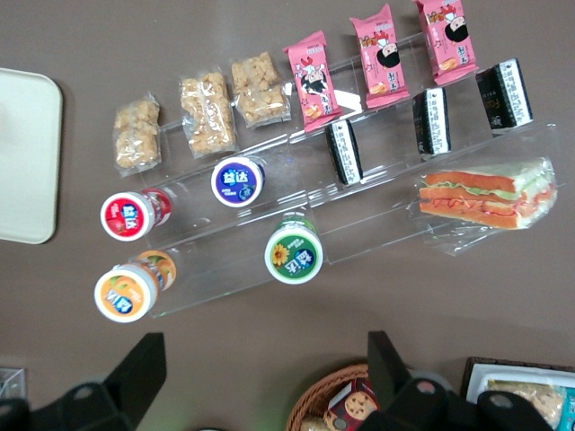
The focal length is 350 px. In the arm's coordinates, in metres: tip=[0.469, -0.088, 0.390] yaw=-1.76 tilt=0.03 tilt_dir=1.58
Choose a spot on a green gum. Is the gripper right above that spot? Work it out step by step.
Green gum: at (294, 252)
Spot straight below the gripper: (288, 248)
Error right in the image ≈ 0.006 m
Error up in the image ≈ -0.004 m
Image right, in the arm's axes = (cos(yaw), sin(yaw)) = (cos(-1.76), sin(-1.76)) = (-0.188, -0.982)
Image up, in the arm's axes = (-sin(yaw), cos(yaw)) = (0.982, -0.188)
Move = error right × image right + error up × image up = 0.006 × (-0.188, -0.982) + (-0.004) × (0.982, -0.188) = (-0.005, -0.005) m
Target = tip + move = (0.469, -0.088) + (-0.005, -0.005) = (0.464, -0.093) m
Distance to move = √((-0.005)² + (-0.005)²) = 0.007 m
Lined up (within 0.02 m)? 0.007 < 0.02, so yes
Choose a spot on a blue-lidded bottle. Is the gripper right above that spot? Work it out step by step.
Blue-lidded bottle: at (238, 181)
Spot straight below the gripper: (288, 248)
Error right in the image ≈ -0.056 m
Error up in the image ≈ 0.062 m
Image right, in the arm's axes = (cos(yaw), sin(yaw)) = (cos(-1.76), sin(-1.76)) = (-0.188, -0.982)
Image up, in the arm's axes = (-sin(yaw), cos(yaw)) = (0.982, -0.188)
Move = error right × image right + error up × image up = -0.056 × (-0.188, -0.982) + 0.062 × (0.982, -0.188) = (0.071, 0.043) m
Target = tip + move = (0.469, -0.088) + (0.071, 0.043) = (0.540, -0.045) m
Distance to move = √(0.071² + 0.043²) = 0.083 m
Lined up (within 0.02 m)? 0.083 ≥ 0.02, so no
